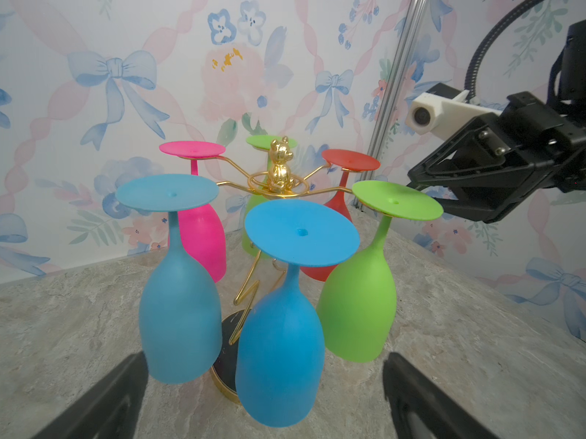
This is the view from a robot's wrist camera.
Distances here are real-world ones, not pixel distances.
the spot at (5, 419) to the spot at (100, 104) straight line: 48 cm
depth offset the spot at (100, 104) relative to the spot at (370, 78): -39 cm
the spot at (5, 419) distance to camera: 27 cm
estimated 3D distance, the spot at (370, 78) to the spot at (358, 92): 6 cm
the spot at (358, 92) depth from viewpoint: 82 cm
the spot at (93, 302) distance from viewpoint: 43 cm
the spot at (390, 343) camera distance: 49 cm
